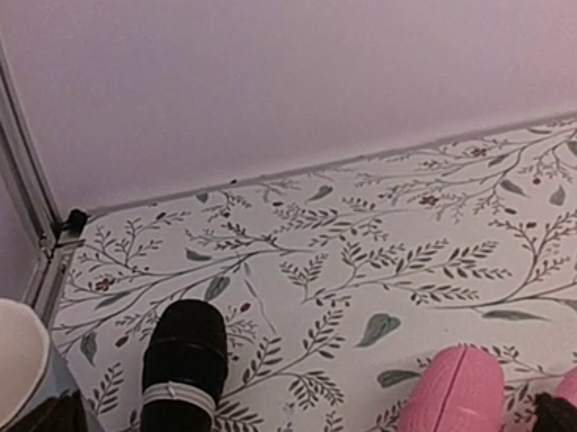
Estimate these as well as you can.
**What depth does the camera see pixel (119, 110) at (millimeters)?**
Roughly 470 mm

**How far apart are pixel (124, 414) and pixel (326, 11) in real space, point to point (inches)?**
Roughly 14.2 in

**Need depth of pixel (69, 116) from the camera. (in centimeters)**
Roughly 46.6 cm

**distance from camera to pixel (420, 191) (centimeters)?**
Roughly 43.1 cm

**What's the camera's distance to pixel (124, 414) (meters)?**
Roughly 0.284 m

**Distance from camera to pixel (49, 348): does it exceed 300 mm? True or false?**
False

